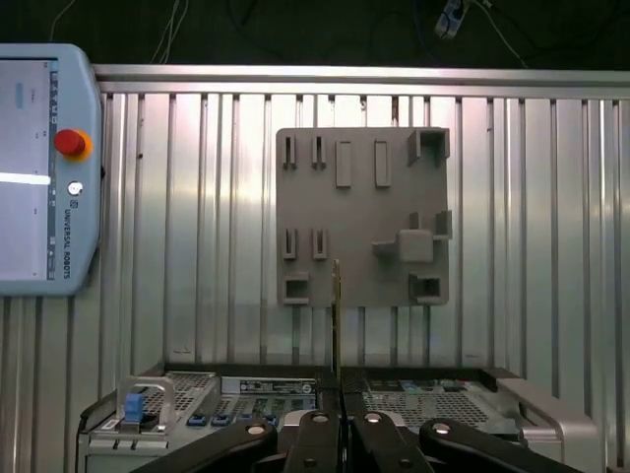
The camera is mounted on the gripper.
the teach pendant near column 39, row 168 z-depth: 17.8in
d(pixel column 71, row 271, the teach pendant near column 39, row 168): 5.0in
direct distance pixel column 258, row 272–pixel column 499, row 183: 12.5in
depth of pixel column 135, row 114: 19.1in
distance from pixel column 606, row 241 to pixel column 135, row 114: 23.9in
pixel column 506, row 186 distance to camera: 19.0in
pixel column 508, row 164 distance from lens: 19.0in
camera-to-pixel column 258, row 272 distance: 18.8in
